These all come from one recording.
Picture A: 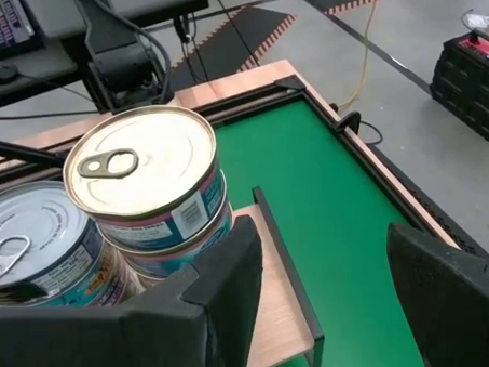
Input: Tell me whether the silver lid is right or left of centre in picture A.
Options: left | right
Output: left
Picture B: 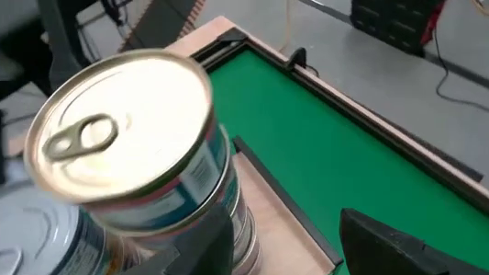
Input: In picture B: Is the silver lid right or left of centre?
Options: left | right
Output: left
